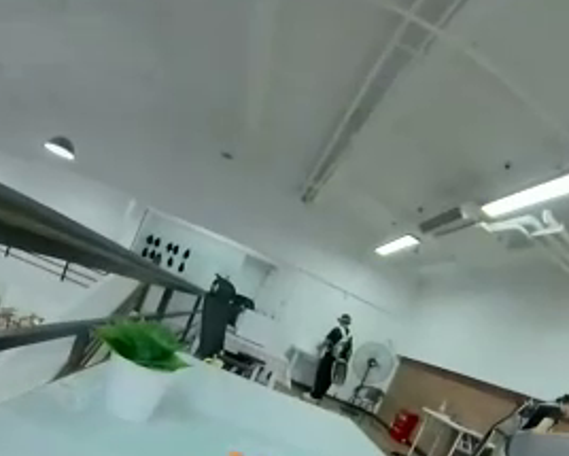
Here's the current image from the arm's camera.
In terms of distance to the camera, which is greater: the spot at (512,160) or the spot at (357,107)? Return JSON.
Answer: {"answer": "spot at (357,107)"}
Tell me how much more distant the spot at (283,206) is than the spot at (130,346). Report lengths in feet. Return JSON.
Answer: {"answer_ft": 18.6}
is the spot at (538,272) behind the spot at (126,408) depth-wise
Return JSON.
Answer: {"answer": true}
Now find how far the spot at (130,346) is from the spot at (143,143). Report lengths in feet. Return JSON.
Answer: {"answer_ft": 19.8}
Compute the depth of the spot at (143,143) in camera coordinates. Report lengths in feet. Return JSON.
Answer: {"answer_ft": 18.8}
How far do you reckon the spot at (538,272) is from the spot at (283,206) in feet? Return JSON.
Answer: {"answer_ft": 13.7}
